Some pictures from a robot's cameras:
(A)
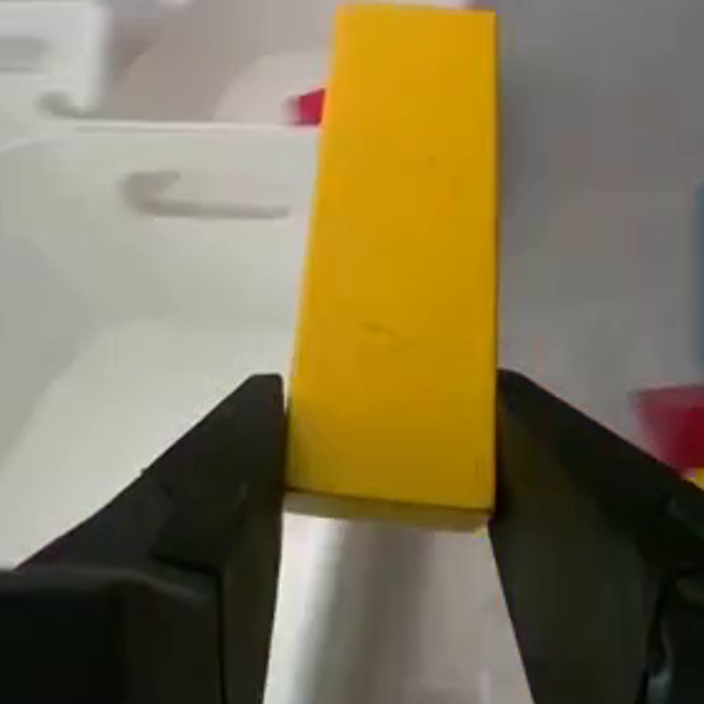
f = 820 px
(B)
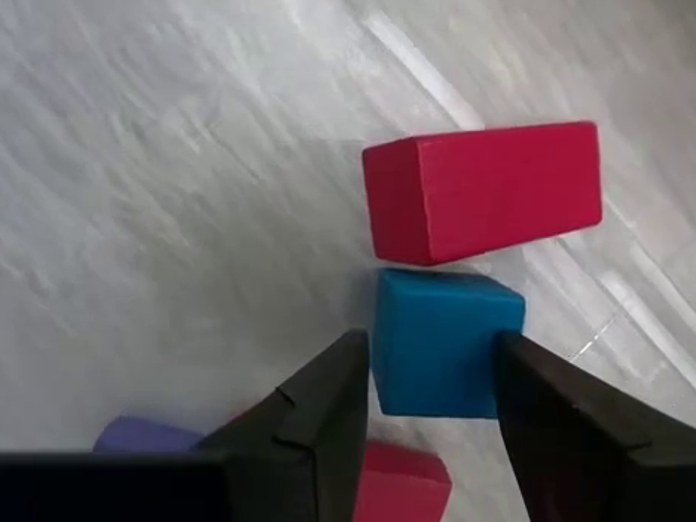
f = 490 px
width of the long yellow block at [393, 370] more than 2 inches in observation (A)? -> No.
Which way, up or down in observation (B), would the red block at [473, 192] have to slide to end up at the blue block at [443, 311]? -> down
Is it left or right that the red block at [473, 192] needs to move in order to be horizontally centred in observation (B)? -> left
